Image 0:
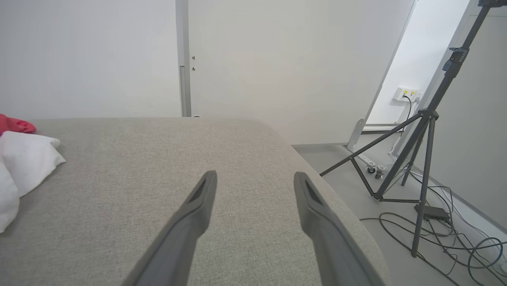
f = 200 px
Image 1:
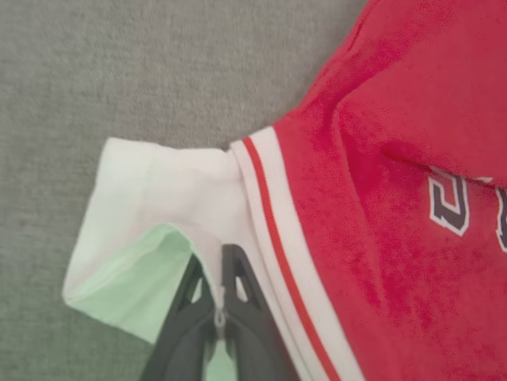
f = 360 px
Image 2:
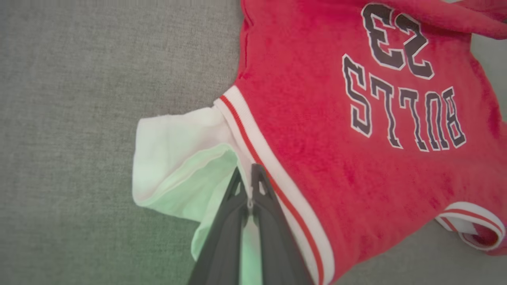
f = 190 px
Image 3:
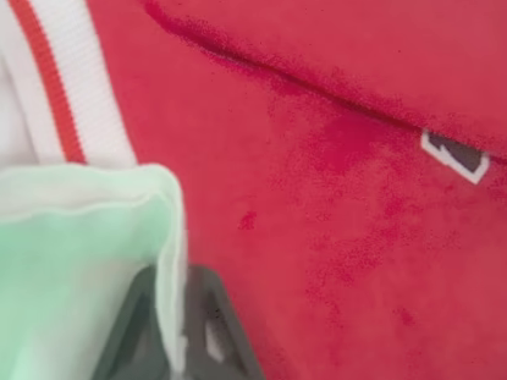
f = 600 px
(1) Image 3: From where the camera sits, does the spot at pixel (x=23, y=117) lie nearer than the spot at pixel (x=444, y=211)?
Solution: Yes.
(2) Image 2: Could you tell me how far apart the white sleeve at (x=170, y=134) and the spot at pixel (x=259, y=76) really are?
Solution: 0.071 metres
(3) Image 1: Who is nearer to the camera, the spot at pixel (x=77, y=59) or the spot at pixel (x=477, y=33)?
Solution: The spot at pixel (x=77, y=59), I think.
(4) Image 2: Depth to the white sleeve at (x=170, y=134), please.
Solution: It's 0.102 metres away.
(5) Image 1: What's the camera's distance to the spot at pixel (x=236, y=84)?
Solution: It's about 0.148 metres away.
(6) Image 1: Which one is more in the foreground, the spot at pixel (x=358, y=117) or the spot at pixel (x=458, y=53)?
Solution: the spot at pixel (x=358, y=117)
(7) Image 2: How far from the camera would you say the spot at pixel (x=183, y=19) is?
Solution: Estimated at 0.134 metres.
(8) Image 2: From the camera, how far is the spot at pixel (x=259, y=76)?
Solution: Roughly 0.136 metres.
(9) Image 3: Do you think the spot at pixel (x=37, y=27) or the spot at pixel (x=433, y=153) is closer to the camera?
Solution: That would be the spot at pixel (x=37, y=27).
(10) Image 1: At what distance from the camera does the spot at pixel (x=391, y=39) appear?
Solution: Roughly 0.168 metres from the viewpoint.
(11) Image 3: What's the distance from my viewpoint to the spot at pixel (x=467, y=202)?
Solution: The spot at pixel (x=467, y=202) sits about 0.149 metres away.
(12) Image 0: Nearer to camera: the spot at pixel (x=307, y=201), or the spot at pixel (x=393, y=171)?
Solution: The spot at pixel (x=307, y=201).
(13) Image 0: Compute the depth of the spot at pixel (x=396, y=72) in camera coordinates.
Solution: That's 1.354 metres.
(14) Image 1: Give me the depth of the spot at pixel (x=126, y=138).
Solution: 0.129 metres, roughly.
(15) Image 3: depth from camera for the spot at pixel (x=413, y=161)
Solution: I'd say 0.145 metres.
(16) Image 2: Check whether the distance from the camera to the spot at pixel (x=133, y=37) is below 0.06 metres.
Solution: No.
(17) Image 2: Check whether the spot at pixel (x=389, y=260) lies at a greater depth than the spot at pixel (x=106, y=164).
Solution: Yes.
